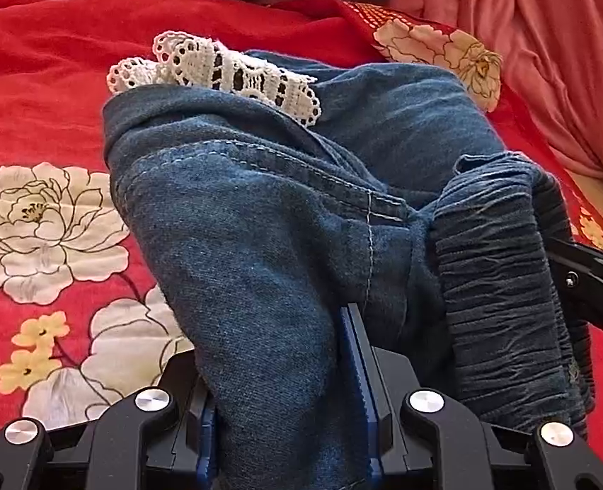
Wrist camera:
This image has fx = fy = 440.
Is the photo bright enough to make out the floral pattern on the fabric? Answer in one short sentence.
Yes, the light is bright enough to see the flowers clearly.
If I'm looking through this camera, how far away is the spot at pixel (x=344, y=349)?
About 0.107 m.
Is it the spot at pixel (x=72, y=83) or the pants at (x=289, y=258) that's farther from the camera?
The spot at pixel (x=72, y=83).
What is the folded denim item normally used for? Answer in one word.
Wearing
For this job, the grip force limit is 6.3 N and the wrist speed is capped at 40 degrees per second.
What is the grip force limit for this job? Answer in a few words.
6.3 N
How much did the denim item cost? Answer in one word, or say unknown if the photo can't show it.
Unknown
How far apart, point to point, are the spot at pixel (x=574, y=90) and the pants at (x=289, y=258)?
About 0.576 m.
